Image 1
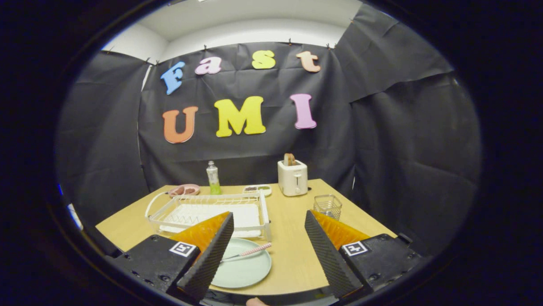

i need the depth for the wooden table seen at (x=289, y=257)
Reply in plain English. Around 25.4 centimeters.
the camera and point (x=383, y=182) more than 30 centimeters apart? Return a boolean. True
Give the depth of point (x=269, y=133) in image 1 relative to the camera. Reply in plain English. Depth: 96.9 centimeters.
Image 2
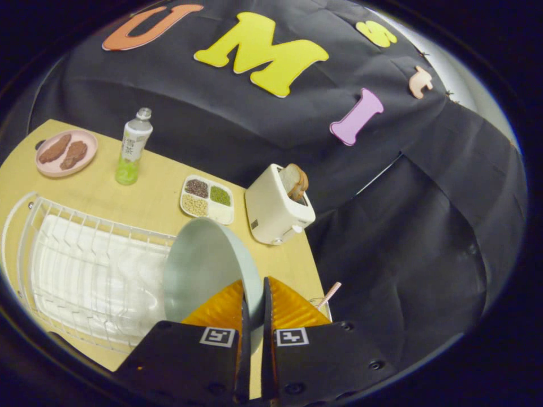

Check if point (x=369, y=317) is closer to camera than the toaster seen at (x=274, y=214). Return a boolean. False
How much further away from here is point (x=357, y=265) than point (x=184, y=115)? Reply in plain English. Point (x=357, y=265) is 30.8 centimeters farther back.
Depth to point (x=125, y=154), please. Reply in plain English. It's 29.1 centimeters away.
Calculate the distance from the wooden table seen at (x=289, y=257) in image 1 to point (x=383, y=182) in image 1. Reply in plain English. Close to 76.0 centimeters.
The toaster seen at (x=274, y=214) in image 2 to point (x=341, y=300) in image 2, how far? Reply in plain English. That's roughly 68.4 centimeters.
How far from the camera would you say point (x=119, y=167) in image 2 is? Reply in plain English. Roughly 31.6 centimeters from the viewpoint.
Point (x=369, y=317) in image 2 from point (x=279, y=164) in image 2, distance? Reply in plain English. approx 90.2 centimeters
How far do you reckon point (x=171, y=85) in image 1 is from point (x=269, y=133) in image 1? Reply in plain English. Best guess: 95.8 centimeters.
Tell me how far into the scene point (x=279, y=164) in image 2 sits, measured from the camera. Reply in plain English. Close to 72.7 centimeters.
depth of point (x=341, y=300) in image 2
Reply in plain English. About 74.9 centimeters from the camera.
